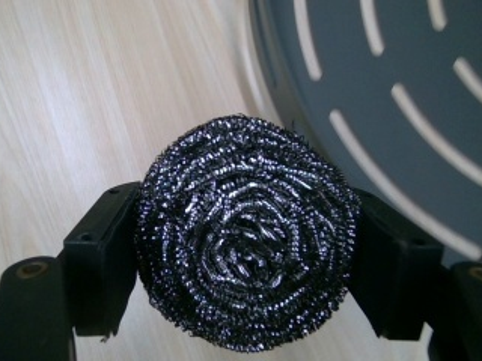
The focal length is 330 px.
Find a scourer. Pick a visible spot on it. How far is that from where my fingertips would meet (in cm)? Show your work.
Where the fingertips would meet: at (228, 199), depth ≈ 11.2 cm
Scourer: at (249, 209), depth ≈ 7.2 cm
Forward = object depth - fingertip depth = 7.2 - 11.2 = -4.0 cm
Right of the fingertips ≈ 0.1 cm
Down from the fingertips ≈ 0.0 cm
Distance = √(forward² + right² + down²) = √((-4.0)² + 0.1² + 0.0²) = 4.0 cm
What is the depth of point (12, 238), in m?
0.191
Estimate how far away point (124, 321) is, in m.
0.188
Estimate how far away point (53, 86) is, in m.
0.196
